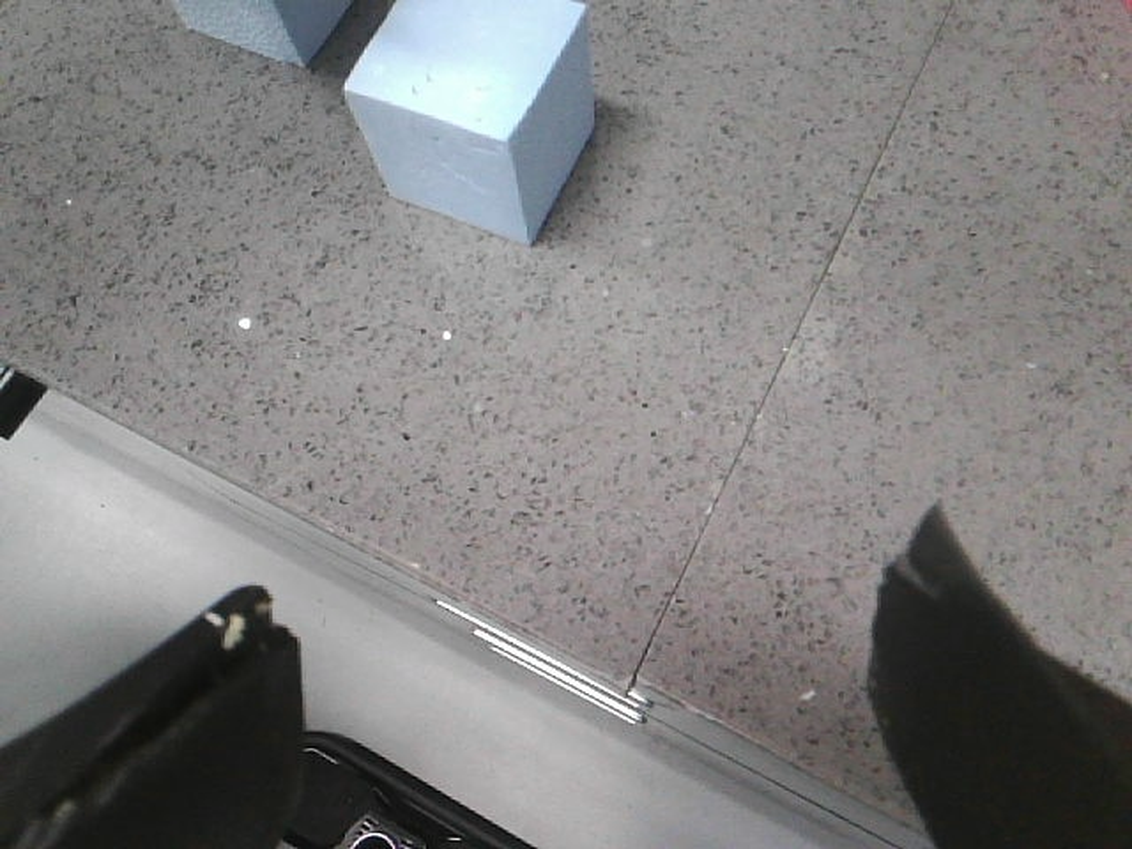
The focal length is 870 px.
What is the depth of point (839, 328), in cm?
29.8
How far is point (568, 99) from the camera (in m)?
0.297
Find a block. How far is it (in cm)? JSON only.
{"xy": [469, 92], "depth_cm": 27.1}
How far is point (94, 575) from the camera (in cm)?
119.7
